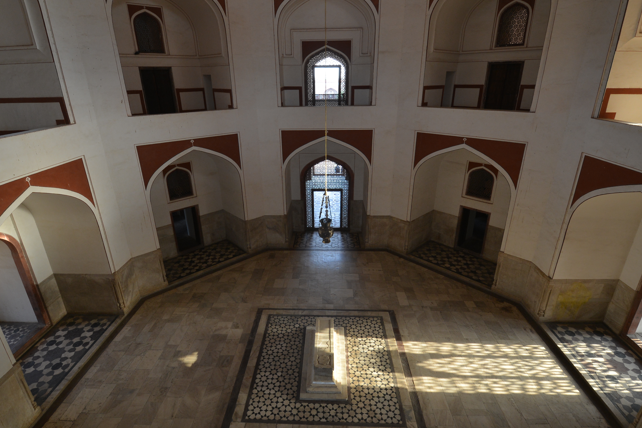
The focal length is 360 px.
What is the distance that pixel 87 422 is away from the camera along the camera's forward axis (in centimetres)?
450

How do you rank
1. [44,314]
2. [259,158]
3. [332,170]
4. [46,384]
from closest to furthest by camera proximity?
[46,384]
[44,314]
[259,158]
[332,170]

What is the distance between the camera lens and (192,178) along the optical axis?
852 centimetres

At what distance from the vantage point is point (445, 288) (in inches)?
287

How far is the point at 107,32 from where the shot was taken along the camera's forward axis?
5.49m

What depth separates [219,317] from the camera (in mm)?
6427

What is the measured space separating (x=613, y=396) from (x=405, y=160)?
5.03m

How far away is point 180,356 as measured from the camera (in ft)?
18.1

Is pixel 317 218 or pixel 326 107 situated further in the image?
pixel 317 218

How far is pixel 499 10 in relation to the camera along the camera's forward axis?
708 cm

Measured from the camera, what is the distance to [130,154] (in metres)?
6.20

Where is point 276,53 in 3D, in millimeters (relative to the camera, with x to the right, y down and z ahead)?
(-896, -3217, 7163)

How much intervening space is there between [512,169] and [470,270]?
2550 mm

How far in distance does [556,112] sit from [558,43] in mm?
981

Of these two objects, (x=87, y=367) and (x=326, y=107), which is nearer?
(x=87, y=367)

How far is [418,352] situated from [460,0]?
6.43 metres

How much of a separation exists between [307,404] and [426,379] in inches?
67.4

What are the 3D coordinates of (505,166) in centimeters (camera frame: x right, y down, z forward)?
(323, -84, 645)

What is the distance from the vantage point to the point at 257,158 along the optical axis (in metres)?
7.93

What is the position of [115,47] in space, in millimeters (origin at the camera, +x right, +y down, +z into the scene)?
(-3294, -2670, 5660)

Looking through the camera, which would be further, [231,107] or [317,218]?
[317,218]

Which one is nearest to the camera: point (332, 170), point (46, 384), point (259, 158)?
point (46, 384)

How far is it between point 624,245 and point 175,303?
7.66 metres
